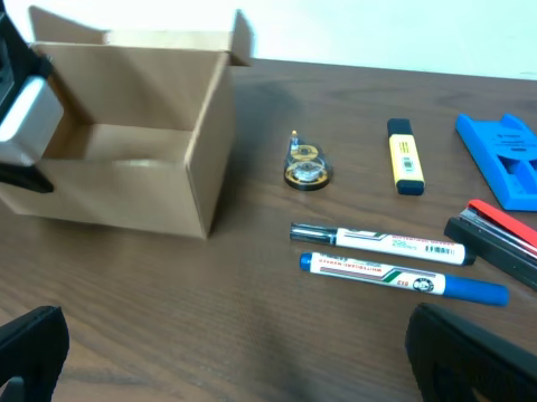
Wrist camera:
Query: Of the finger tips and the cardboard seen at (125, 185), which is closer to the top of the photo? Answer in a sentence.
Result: The cardboard seen at (125, 185) is nearer the top of the photo than the finger tips.
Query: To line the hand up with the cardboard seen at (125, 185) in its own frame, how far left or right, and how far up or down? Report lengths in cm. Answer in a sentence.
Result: In the gripper's own frame, pointing the fingers straight at the cardboard seen at (125, 185) calls for a shift of 7.8 centimeters left and 2.8 centimeters down.
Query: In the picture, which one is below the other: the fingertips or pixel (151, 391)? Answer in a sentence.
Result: In the picture, pixel (151, 391) is below the fingertips.
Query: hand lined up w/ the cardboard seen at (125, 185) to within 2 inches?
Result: Nope.
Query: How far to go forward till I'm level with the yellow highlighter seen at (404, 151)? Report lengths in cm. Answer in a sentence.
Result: In the gripper's forward direction, the gap from the tips to the yellow highlighter seen at (404, 151) measures 28.4 centimeters.
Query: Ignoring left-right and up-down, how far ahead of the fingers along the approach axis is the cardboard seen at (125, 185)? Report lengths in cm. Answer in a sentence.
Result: The forward distance from the fingertips along the gripper's pointing direction to the cardboard seen at (125, 185) is 16.9 centimeters.
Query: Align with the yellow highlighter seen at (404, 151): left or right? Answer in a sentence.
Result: With respect to the fingers, the yellow highlighter seen at (404, 151) is located on the right.
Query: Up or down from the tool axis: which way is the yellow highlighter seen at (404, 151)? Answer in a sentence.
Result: For pointing at the yellow highlighter seen at (404, 151), the required vertical shift in the gripper's own frame is down.
